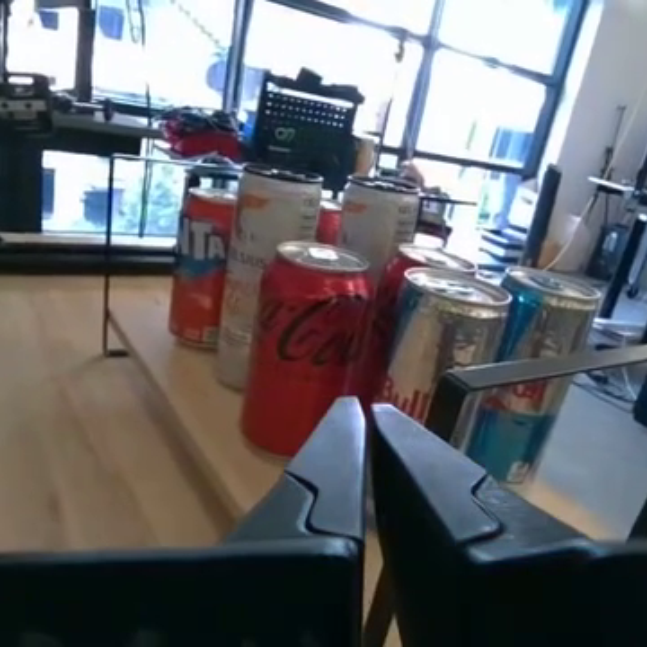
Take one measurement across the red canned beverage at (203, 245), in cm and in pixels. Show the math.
True size ~ 12.3 cm
Edge pixels: (190, 344), (211, 189)
Apparent size = sqrt((211 - 190)**2 + (344 - 189)**2) = 156 px
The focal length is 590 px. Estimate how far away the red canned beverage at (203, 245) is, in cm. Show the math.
Distance = focal length * true size / apparent size = 590 * 12.3 / 156 = 46.5 cm
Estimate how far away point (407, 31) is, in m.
4.161
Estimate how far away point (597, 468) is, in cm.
228.0
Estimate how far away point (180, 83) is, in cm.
353.1
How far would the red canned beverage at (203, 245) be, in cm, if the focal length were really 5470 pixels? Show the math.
Distance = focal length * true size / apparent size = 5470 * 12.3 / 156 = 431.3 cm
